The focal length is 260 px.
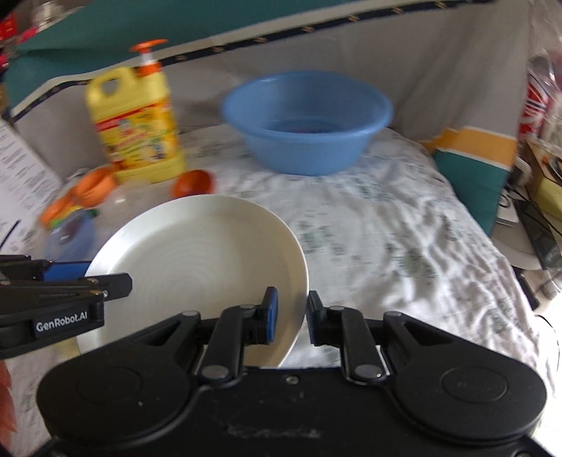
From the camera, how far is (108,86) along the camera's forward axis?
1.382 ft

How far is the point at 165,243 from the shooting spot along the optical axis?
18.9cm

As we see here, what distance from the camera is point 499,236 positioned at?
0.345m

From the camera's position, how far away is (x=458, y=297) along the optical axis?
232 mm

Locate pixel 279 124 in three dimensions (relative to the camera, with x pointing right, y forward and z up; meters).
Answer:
(-0.023, 0.500, 0.219)

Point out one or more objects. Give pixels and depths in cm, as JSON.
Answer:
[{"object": "cat-print cloth", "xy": [386, 225], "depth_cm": 31.1}]

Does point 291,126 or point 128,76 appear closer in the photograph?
point 128,76

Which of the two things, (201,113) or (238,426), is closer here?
(238,426)

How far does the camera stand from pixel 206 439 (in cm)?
3.5

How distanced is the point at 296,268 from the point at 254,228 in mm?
49

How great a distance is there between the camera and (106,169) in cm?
43.3

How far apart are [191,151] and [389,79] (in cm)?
42.2

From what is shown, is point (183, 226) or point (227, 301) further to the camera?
point (183, 226)

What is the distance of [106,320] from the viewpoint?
0.476 ft

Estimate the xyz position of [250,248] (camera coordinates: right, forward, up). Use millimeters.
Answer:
(-28, 182, -11)

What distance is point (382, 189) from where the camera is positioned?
14.16 inches

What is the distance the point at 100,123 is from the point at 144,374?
463 millimetres

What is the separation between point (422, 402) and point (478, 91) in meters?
0.555
